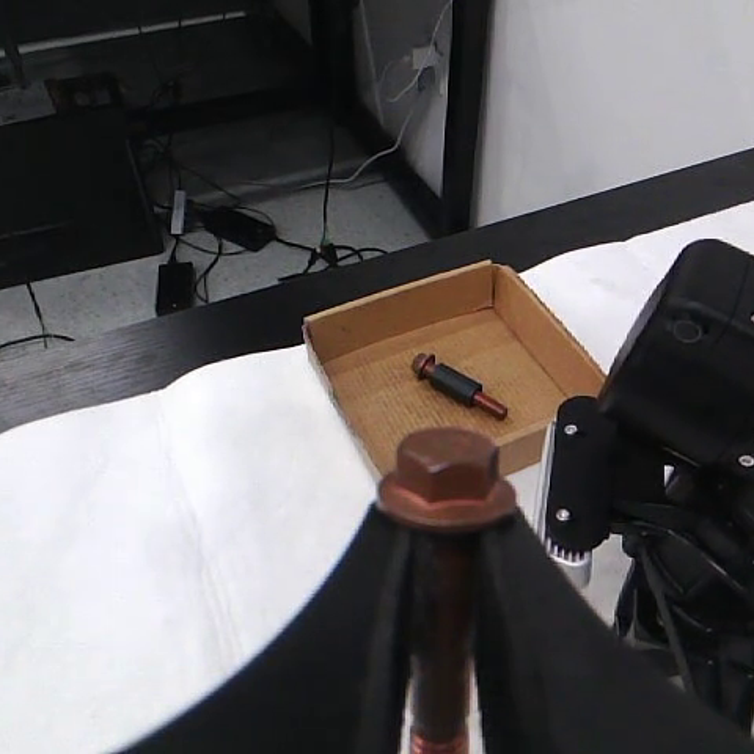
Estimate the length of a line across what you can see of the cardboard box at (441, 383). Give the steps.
Real span ≈ 16.4 cm
Edge pixels: (345, 416), (574, 339)
Span in the image = sqrt((574 - 345)^2 + (416 - 339)^2) = 242 px
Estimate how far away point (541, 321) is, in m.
0.550
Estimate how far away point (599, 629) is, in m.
0.082
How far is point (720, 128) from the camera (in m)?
1.018
